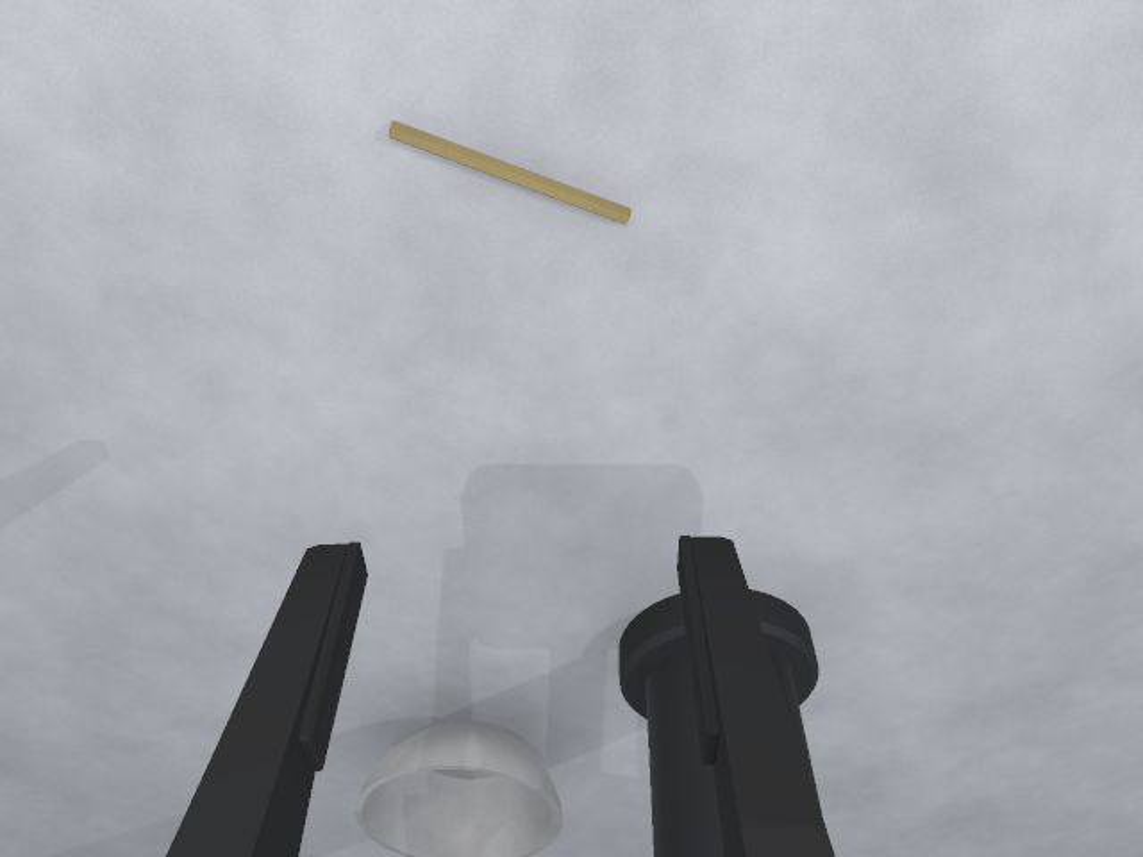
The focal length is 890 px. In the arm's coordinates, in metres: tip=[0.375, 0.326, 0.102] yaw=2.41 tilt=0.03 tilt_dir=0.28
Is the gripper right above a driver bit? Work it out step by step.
Driver bit: at (508, 172)
Going straight down, the gripper lands at: (550, 145)
Offset right in the picture ≈ -0.012 m
Offset up in the picture ≈ -0.006 m
Picture right, in the arm's axes = (cos(yaw), sin(yaw)) = (cos(2.41), sin(2.41)) = (-0.744, 0.668)
Picture up, in the arm's axes = (-sin(yaw), cos(yaw)) = (-0.668, -0.744)
Move = offset right × picture right + offset up × picture up = -0.012 × (-0.744, 0.668) + (-0.006) × (-0.668, -0.744) = (0.013, -0.004) m
Goal = tip + move = (0.375, 0.326) + (0.013, -0.004) = (0.388, 0.322) m
Length of the move = √(0.013² + (-0.004)²) = 0.014 m
Lined up (within 0.02 m)? 0.014 < 0.02, so yes
